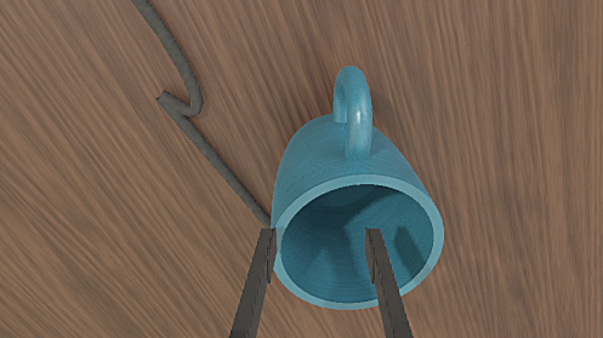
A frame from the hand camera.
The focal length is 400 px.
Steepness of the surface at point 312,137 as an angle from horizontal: 84°
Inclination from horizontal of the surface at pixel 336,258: 88°
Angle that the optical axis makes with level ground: 60°
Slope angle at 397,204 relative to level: 85°
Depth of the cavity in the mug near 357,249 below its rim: 7.1 centimeters
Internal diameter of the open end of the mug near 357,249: 6.6 centimeters
